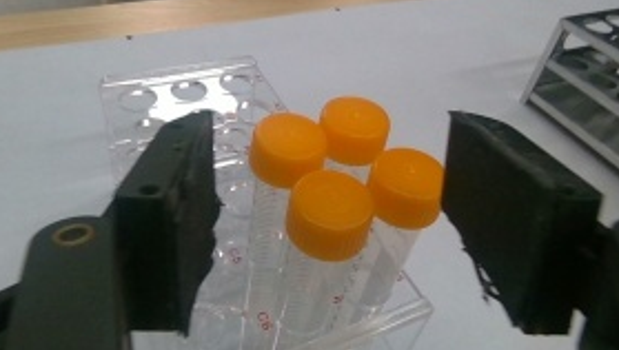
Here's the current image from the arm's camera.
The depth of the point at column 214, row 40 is 15.4 inches.
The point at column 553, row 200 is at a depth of 2.9 inches.
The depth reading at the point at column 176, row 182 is 2.9 inches.
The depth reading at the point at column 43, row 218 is 9.7 inches.
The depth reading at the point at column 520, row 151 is 3.3 inches.
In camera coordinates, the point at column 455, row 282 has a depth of 10.1 inches.
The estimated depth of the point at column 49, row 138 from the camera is 11.3 inches.
